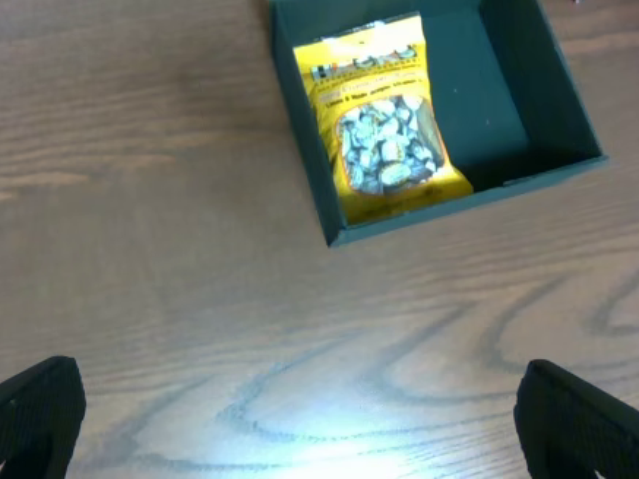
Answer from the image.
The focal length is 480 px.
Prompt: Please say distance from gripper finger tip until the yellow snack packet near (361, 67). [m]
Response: 0.345m

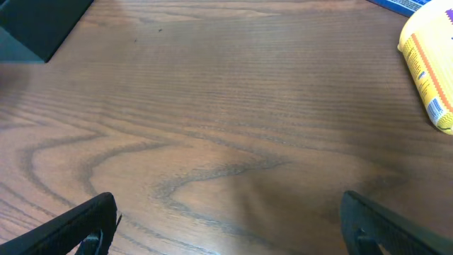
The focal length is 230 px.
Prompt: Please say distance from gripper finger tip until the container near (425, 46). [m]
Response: 0.183m

